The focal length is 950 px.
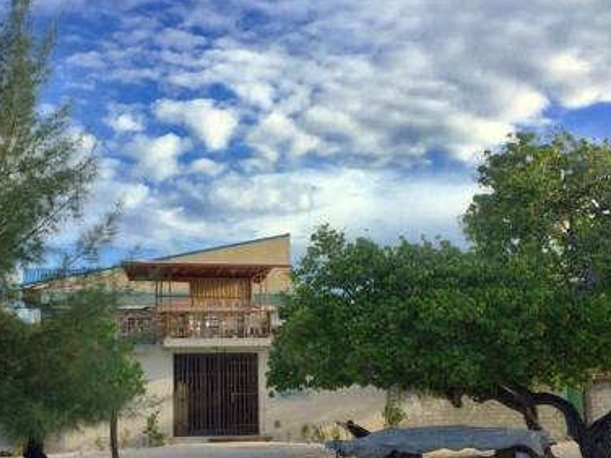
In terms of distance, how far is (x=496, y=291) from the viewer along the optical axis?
1496 centimetres

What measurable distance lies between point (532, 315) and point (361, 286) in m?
2.92

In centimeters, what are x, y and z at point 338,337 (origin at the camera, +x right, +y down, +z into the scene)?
(54, 179, 1581)

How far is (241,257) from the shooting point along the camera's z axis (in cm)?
3219

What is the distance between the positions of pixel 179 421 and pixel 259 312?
12.1 ft

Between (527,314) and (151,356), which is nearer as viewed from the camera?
(527,314)

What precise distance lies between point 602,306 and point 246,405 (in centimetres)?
1383

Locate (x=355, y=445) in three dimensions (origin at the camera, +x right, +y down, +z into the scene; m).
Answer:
(0.94, 4.16, 18.39)

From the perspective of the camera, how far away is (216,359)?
26187mm

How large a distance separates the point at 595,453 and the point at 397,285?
4.62 meters

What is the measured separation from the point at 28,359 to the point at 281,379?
7968mm

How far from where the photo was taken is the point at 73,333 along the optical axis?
11.0 meters

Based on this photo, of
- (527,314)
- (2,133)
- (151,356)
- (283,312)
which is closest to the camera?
(2,133)

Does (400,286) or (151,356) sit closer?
(400,286)

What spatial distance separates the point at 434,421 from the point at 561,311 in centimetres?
1215

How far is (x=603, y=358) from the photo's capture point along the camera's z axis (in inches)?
623

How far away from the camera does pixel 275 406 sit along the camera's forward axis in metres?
26.3

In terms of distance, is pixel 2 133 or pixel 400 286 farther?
pixel 400 286

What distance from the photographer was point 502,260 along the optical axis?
1623 centimetres

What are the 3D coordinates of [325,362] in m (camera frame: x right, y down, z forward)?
(0.33, 2.24, 15.99)

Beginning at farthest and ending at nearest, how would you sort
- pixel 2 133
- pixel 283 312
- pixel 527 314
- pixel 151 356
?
pixel 151 356 > pixel 283 312 > pixel 527 314 > pixel 2 133

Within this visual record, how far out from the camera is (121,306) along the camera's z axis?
11.9 meters

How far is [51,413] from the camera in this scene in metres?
10.7
